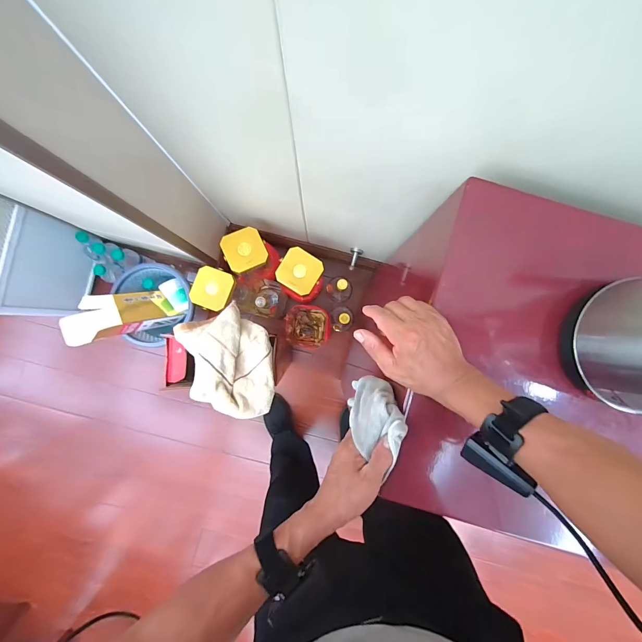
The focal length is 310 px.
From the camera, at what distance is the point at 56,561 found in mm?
1435

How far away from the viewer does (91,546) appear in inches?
59.97

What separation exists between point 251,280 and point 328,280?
0.274m

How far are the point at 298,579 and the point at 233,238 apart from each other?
799 mm

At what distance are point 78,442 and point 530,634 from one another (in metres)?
2.306

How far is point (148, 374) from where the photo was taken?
177.4cm

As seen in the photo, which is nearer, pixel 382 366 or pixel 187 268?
pixel 382 366

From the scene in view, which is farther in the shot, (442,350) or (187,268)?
(187,268)

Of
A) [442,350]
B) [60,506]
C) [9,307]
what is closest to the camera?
[442,350]

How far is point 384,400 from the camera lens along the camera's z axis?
38.5 cm

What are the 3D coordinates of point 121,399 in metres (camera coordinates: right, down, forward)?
(-1.148, 0.451, 1.790)

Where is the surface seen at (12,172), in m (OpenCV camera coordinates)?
(-0.732, -0.353, 0.740)

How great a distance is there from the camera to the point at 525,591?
4.419 feet

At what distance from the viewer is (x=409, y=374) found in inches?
13.66

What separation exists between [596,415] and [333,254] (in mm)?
889

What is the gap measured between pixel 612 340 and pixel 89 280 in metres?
1.355

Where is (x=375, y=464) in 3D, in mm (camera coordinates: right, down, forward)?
(64, 169, 367)

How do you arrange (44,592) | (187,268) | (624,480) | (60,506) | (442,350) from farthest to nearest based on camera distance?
(60,506), (44,592), (187,268), (442,350), (624,480)

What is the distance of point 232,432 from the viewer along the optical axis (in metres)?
2.138

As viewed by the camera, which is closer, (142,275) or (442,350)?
(442,350)

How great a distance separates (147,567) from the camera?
1626mm

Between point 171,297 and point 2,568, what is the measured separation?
148.3 centimetres

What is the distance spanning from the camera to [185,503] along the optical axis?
1.836 m
